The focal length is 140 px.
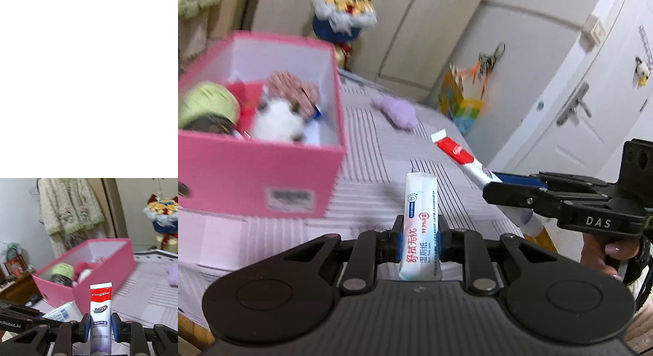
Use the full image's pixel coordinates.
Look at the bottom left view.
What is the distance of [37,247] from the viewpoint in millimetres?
1644

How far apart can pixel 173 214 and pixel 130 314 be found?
2.086 feet

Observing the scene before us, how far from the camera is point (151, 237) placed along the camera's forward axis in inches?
40.35

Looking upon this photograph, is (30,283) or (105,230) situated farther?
(105,230)

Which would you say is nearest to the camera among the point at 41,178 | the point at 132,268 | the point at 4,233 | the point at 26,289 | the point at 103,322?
the point at 103,322

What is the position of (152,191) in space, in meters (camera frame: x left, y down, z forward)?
(-0.448, -0.584, 0.838)

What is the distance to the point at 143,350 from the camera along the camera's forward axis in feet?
0.18

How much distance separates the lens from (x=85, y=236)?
5.159 ft

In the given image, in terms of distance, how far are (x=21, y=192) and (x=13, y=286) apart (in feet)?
3.64

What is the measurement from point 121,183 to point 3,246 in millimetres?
1348

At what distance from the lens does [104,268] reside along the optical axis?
34.8cm

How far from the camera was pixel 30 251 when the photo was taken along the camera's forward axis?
1.59 meters

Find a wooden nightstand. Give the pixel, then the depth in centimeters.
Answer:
[15, 285], 117.1 centimeters

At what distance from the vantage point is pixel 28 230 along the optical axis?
5.020ft

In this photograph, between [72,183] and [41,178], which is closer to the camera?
[41,178]

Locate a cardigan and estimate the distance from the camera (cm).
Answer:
[67, 207], 110.1 cm

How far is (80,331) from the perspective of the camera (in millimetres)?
91

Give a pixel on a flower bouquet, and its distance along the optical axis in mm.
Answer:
(167, 218), 642 mm

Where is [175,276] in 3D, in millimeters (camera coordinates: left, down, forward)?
(-238, 18, 328)

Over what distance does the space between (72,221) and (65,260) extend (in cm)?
74.0
